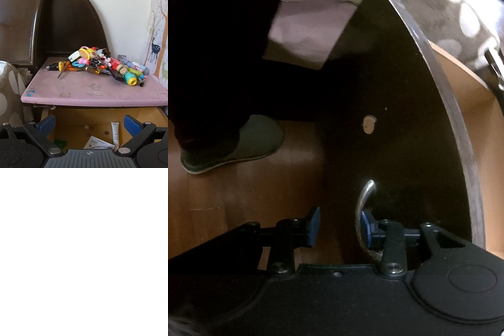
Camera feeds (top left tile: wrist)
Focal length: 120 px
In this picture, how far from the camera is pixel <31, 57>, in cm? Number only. 39.9
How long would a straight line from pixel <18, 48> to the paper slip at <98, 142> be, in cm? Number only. 43.8
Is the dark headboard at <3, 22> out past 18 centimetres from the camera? Yes
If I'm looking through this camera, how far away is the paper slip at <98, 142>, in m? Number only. 0.341
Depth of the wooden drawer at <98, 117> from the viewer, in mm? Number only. 433
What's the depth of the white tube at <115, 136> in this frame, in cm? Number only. 38.6
